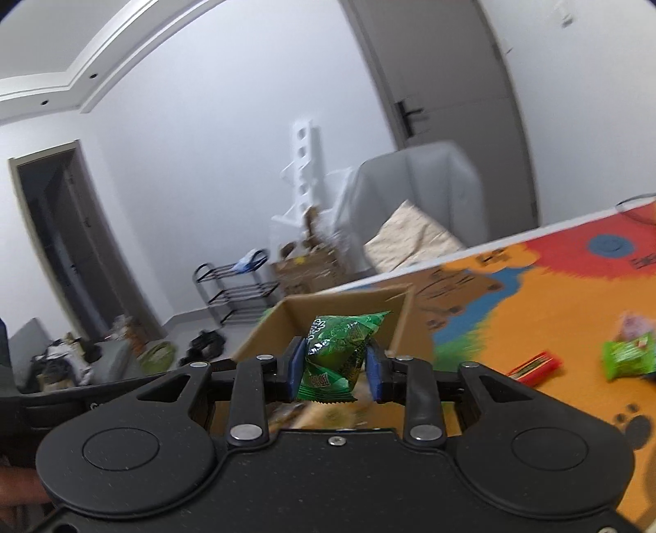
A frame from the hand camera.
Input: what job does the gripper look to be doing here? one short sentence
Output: It seems to be moving small snack packets between the table and a cardboard box.
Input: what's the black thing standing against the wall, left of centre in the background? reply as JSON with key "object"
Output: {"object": "black tiered rack"}
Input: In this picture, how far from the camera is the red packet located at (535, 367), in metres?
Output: The image puts the red packet located at (535, 367) at a depth of 0.23 metres.
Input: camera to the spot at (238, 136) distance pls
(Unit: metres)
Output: Along the camera's viewing axis, the spot at (238, 136) is 1.86 metres out.
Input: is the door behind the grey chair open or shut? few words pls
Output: shut
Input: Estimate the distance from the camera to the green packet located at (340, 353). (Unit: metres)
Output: The green packet located at (340, 353) is at a depth of 0.13 metres.
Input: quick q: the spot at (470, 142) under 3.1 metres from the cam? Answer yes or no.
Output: yes
